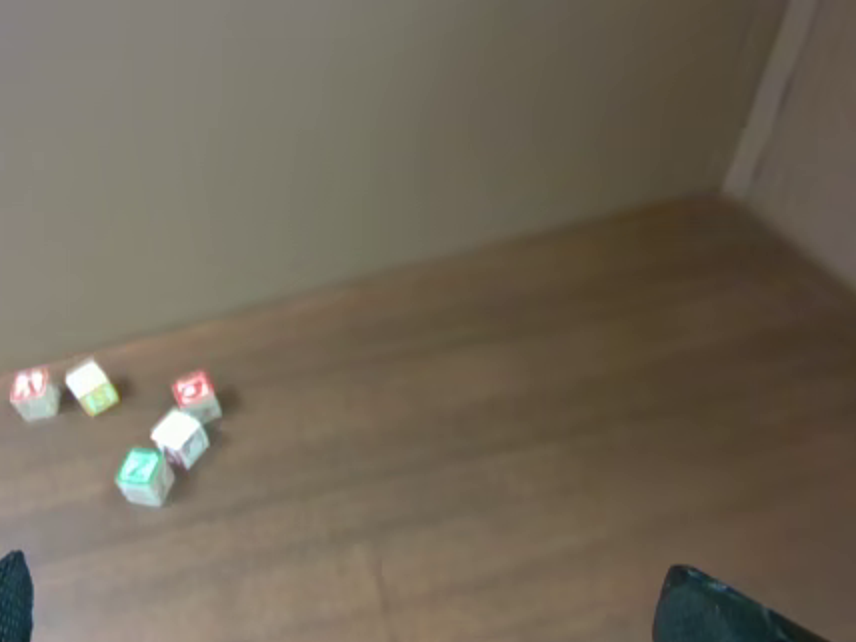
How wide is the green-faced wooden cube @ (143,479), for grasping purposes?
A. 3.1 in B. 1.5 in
B
